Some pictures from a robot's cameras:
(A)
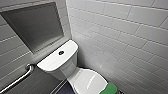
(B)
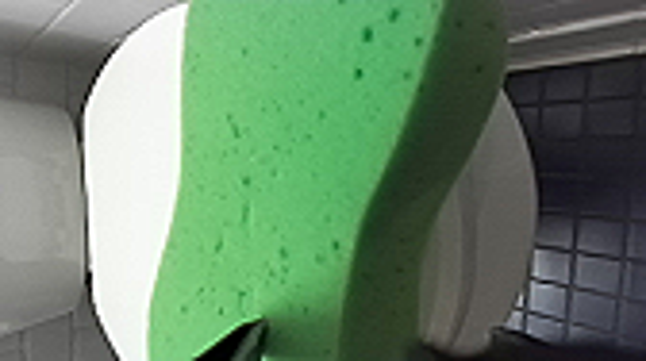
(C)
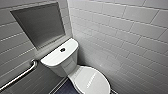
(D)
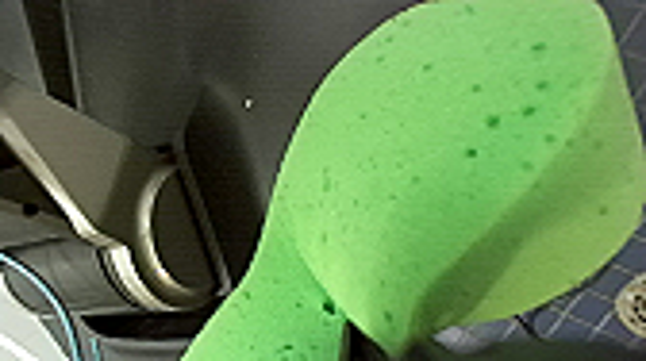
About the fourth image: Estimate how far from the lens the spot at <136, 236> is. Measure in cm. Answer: 23.0
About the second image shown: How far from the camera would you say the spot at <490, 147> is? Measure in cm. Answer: 16.1
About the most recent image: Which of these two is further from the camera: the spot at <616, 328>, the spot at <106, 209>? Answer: spot at <616, 328>
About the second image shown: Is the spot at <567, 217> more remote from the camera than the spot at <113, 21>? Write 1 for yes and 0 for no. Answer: 1
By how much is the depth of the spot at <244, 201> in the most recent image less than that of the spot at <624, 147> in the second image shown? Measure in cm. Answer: 15.3
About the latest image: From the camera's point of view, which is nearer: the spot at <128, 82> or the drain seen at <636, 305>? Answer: spot at <128, 82>
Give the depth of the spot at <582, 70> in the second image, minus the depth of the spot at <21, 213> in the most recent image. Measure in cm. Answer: 26.3
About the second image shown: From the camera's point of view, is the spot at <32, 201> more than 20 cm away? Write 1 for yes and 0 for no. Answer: 1
